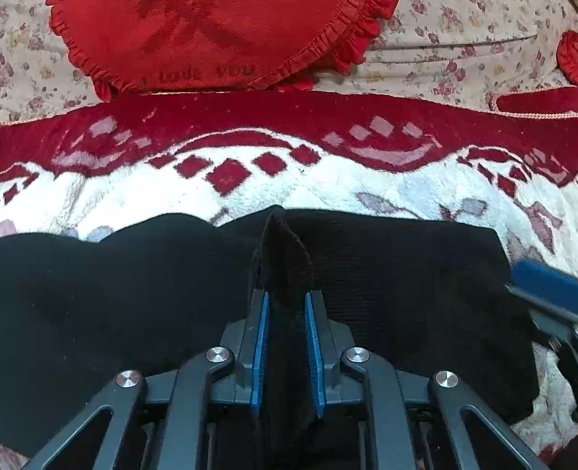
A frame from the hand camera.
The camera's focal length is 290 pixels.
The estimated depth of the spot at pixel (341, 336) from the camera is 9.1 centimetres.
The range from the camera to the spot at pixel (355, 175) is 22.1 centimetres.
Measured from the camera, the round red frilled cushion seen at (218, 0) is 21.7 centimetres away.
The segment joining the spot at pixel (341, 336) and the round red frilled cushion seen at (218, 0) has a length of 30.7 centimetres.
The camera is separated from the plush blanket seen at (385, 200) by 20.9 centimetres.
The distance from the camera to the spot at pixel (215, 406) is 6.5 centimetres.
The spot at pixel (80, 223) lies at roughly 17.1 centimetres from the camera.
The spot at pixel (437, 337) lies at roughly 13.0 centimetres from the camera.
